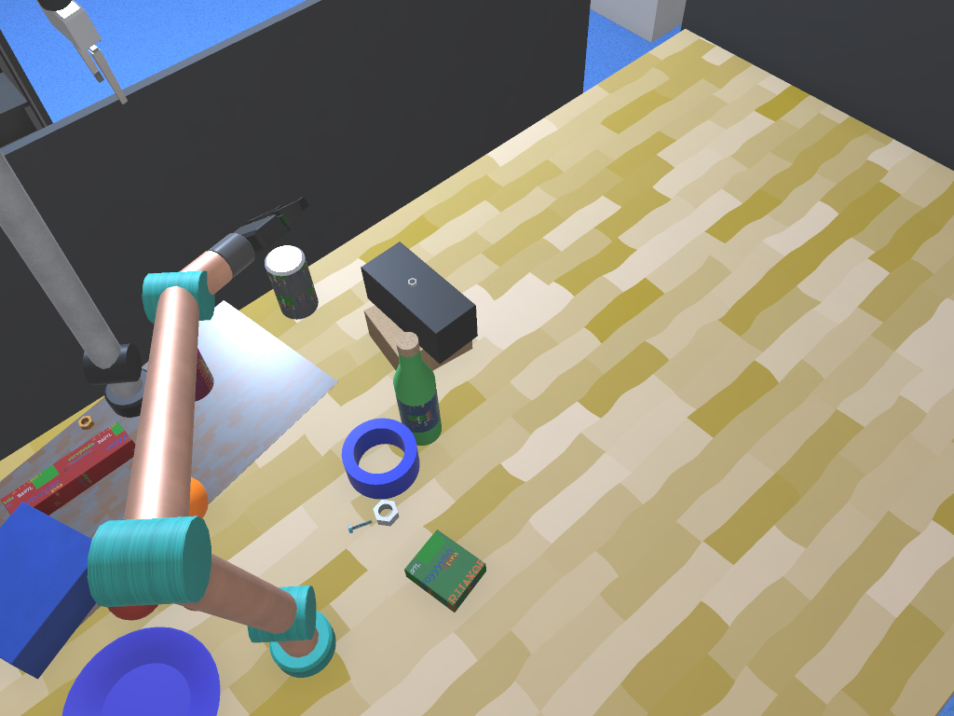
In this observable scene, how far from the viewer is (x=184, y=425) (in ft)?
2.437

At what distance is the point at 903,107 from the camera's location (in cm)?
156.9

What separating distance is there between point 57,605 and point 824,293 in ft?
4.161

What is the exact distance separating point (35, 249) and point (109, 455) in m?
0.344

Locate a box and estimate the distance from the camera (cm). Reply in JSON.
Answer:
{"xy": [40, 587], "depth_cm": 107.0}

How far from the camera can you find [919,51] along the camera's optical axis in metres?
1.483

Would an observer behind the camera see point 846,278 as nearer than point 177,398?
No

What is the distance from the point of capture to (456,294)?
1239 millimetres

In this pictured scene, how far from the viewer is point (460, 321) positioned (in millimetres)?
1223

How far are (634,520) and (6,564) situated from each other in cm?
86.1

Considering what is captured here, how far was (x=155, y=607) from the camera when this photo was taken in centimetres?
109.6

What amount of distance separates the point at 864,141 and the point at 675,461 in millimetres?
848

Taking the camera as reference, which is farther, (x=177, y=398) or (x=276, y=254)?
(x=276, y=254)

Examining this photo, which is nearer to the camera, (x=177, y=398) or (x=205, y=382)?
(x=177, y=398)

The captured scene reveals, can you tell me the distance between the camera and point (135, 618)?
3.556 feet

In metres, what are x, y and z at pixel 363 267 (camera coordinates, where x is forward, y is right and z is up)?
(1.277, -0.177, 0.142)

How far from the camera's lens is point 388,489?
118.5 centimetres

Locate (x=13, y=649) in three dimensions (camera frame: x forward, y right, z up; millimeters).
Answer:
(1024, -582, -366)
